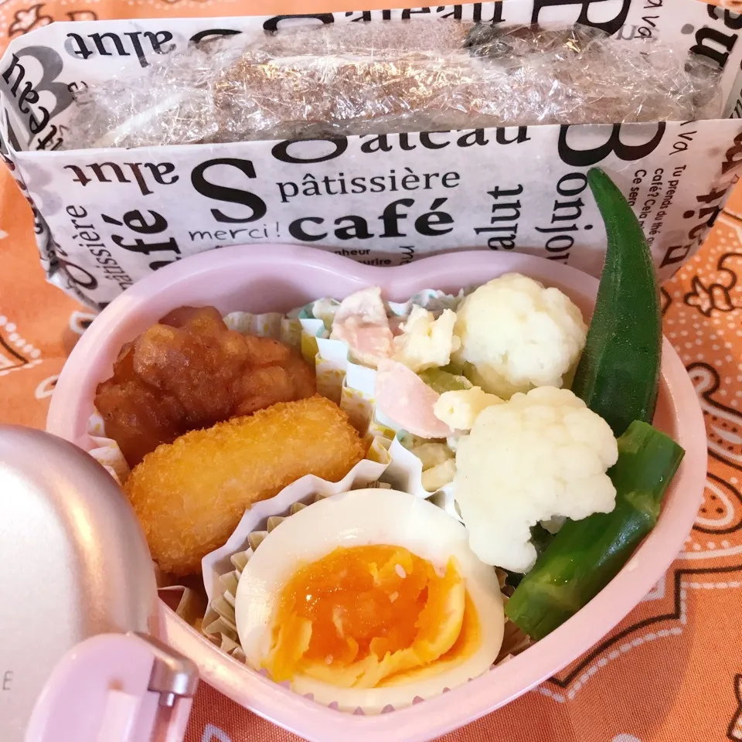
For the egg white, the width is 2 inches.
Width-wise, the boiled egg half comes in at 2 inches.
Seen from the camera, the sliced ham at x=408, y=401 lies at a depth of 7 inches.
